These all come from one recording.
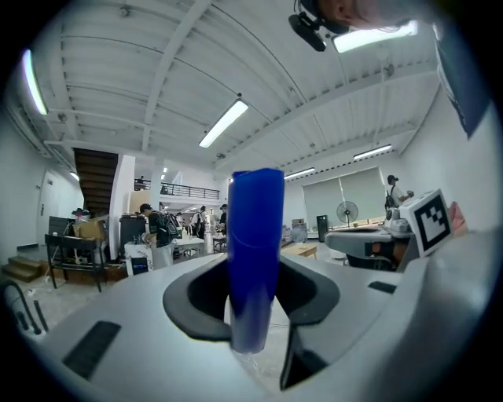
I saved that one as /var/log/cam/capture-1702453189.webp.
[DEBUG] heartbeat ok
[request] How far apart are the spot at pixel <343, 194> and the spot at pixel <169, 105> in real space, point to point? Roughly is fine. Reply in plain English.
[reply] The distance is about 19 feet.
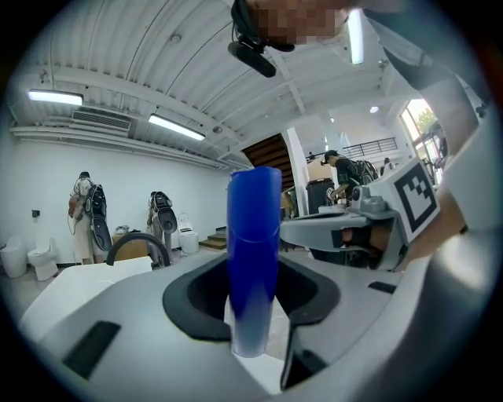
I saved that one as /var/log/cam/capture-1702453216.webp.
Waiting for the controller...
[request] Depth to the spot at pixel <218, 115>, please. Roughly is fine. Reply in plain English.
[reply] Roughly 7 feet.
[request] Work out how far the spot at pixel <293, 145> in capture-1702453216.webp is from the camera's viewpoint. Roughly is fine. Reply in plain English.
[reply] Around 9 feet.
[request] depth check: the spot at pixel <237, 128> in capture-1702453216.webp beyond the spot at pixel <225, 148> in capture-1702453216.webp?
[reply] No.
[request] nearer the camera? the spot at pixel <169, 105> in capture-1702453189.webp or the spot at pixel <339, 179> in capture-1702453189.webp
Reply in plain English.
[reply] Going with the spot at pixel <169, 105> in capture-1702453189.webp.
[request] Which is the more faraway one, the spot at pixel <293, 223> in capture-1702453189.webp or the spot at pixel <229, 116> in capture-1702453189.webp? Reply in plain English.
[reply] The spot at pixel <293, 223> in capture-1702453189.webp is the farther one.
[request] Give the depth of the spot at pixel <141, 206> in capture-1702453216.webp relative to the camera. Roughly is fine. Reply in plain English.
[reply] 7 feet from the camera.
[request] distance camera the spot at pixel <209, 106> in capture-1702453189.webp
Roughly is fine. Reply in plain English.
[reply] Roughly 5 feet.
